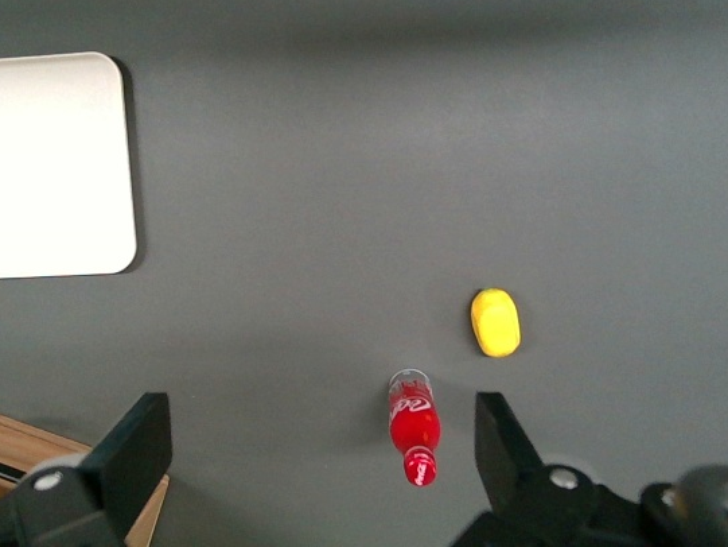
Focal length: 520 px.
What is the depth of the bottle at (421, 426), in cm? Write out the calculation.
True size: about 5.2 cm
Edges: (389, 428), (440, 426)
Size in the image = sqrt((440 - 389)^2 + (428 - 426)^2) = 51 px
Distance from the camera = focal length * true size / size in the image = 520 * 5.2 / 51 = 53.0 cm
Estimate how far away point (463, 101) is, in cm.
60.8
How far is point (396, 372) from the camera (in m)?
0.639
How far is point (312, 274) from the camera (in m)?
0.633
